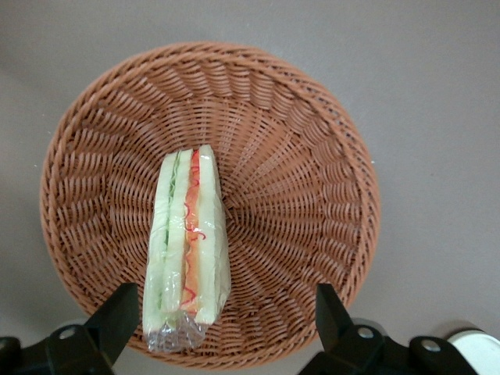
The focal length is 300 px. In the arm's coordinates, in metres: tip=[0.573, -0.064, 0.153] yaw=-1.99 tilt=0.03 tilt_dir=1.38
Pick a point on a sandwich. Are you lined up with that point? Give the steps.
Sandwich: pixel (187, 250)
Going straight down, the gripper lands at: (243, 219)
Error right in the picture ≈ -0.037 m
Error up in the picture ≈ 0.001 m
Picture right, in the arm's axes = (cos(yaw), sin(yaw)) = (cos(-1.99), sin(-1.99)) = (-0.407, -0.913)
Picture up, in the arm's axes = (-sin(yaw), cos(yaw)) = (0.913, -0.407)
Move = error right × picture right + error up × picture up = -0.037 × (-0.407, -0.913) + 0.001 × (0.913, -0.407) = (0.016, 0.033) m
New position = tip + move = (0.573, -0.064) + (0.016, 0.033) = (0.589, -0.031) m
Length of the move = √(0.016² + 0.033²) = 0.037 m
Lined up (within 0.02 m)? 0.037 ≥ 0.02, so no
